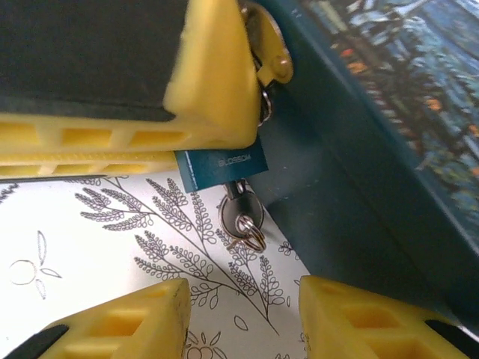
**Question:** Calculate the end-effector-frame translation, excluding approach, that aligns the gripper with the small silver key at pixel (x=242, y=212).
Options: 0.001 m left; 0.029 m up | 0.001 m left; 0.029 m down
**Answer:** 0.001 m left; 0.029 m up

